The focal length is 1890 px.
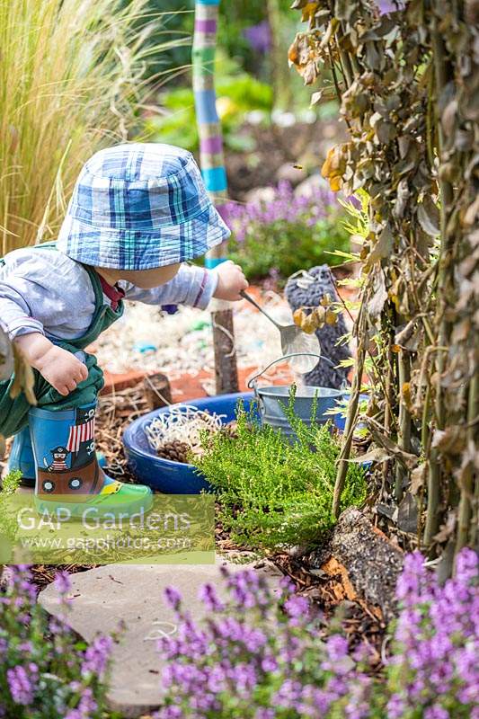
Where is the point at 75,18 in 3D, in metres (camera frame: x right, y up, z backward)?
(-0.57, 1.19, -6.58)

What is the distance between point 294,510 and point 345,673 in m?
1.02

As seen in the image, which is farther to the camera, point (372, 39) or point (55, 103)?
point (55, 103)

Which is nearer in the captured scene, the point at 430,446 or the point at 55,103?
the point at 430,446

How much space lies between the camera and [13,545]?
4.26m

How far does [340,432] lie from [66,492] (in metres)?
0.77

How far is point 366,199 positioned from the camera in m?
4.42

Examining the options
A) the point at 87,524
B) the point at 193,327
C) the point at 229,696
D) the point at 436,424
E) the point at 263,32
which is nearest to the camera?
the point at 229,696

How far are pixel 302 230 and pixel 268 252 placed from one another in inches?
12.1

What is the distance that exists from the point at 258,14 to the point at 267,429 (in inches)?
746

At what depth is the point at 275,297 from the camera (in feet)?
31.1

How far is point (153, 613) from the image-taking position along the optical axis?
12.9ft

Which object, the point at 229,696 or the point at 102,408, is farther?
the point at 102,408

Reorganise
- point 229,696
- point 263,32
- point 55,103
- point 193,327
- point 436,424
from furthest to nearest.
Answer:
point 263,32
point 193,327
point 55,103
point 436,424
point 229,696

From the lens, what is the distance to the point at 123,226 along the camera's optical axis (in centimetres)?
469

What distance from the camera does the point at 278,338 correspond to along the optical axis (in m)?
8.55

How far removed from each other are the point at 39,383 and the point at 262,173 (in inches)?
444

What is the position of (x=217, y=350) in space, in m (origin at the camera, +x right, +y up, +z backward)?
(-0.08, 0.03, -6.63)

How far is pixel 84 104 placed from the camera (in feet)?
21.9

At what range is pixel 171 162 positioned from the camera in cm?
470

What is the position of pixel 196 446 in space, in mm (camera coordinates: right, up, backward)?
(-133, -266, -5801)

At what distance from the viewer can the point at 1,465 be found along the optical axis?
5.78 meters

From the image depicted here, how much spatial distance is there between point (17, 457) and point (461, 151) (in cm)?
260
